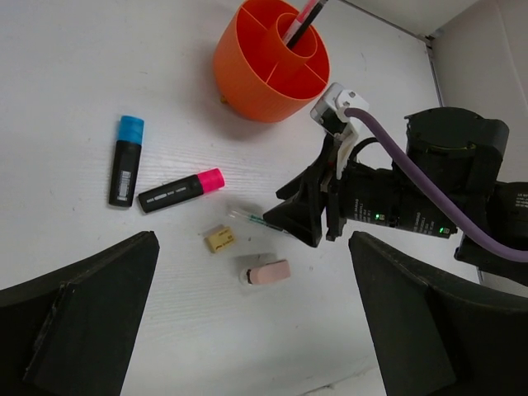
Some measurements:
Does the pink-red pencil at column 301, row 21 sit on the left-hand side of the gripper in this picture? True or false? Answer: false
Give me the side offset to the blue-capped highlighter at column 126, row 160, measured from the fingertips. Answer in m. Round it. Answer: About 0.15 meters left, I think.
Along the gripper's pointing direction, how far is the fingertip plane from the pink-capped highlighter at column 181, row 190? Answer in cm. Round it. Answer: About 17 centimeters along the axis.
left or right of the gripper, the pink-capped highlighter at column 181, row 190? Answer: I'd say left.
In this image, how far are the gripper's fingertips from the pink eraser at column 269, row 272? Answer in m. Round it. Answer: roughly 0.25 meters
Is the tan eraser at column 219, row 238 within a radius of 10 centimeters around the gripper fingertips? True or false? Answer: false
